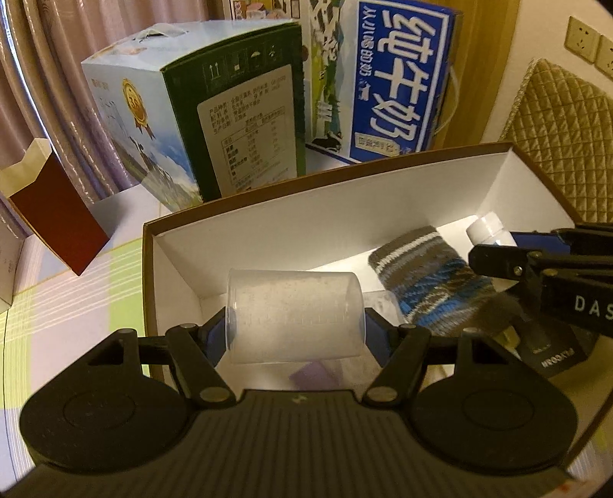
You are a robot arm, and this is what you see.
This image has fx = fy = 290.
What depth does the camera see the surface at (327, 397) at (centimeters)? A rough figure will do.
Around 6 centimeters.
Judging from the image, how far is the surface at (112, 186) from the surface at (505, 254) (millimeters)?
Around 1412 millimeters.
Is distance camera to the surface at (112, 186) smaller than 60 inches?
Yep.
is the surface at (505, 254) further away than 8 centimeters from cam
Yep.
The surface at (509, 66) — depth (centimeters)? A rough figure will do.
Around 47 centimeters.
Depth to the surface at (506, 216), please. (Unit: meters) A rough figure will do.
Around 0.26 meters.
